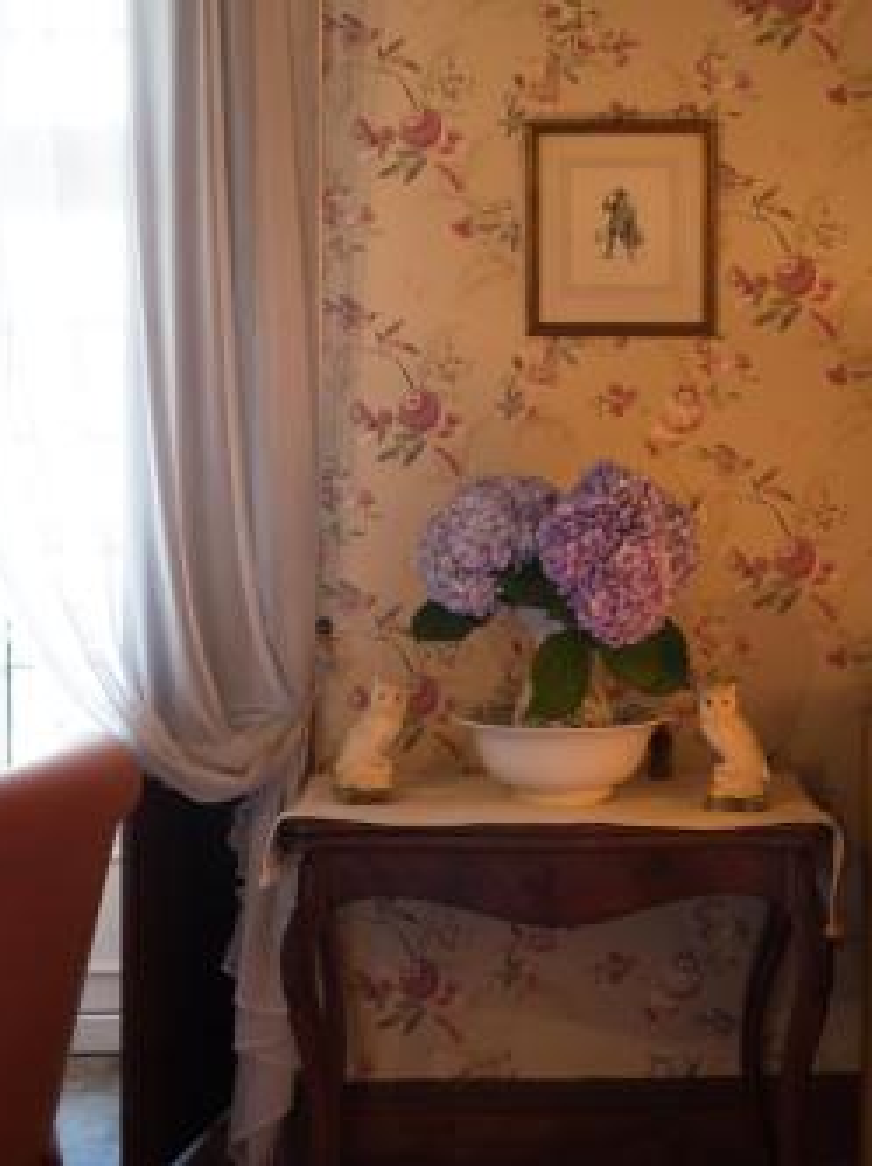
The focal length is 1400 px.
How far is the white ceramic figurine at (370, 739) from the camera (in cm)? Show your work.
Endpoints: (378, 679), (358, 800)
Actual size ≈ 21.0 cm
Apparent size = √((378 − 358)² + (800 − 679)²) = 123 px
Distance from the camera = focal length × actual size ÷ apparent size = 1400 × 21.0 ÷ 123 = 239.0 cm
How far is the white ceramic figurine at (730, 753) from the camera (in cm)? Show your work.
Endpoints: (727, 682), (742, 808)
Actual size ≈ 21.6 cm
Apparent size = √((742 − 727)² + (808 − 682)²) = 127 px
Distance from the camera = focal length × actual size ÷ apparent size = 1400 × 21.6 ÷ 127 = 238.1 cm
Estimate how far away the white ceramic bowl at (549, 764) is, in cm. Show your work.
Endpoints: (464, 726), (657, 726)
Actual size ≈ 32.6 cm
Apparent size = 657 − 464 = 193 px
Distance from the camera = focal length × actual size ÷ apparent size = 1400 × 32.6 ÷ 193 = 236.5 cm
